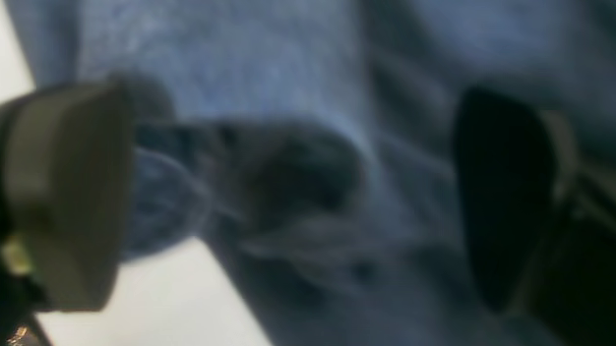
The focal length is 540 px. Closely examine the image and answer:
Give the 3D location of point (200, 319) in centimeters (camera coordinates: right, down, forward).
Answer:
(-3.8, 5.1, 18.9)

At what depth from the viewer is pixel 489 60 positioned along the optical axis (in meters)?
0.13

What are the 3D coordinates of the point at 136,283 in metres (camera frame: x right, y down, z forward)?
(-0.064, 0.041, 0.202)

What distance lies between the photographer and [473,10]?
0.441 ft

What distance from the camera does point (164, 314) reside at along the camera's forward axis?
196 millimetres

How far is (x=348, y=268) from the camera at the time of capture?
143mm

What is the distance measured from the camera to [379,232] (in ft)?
0.46

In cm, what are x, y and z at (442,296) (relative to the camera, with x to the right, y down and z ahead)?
(3.3, 3.0, 13.4)

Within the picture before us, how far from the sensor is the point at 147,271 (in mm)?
200

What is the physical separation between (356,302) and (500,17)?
80 mm

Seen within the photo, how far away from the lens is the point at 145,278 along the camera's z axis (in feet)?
0.66

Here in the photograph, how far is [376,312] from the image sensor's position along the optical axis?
14.0cm

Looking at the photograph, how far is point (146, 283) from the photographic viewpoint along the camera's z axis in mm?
200
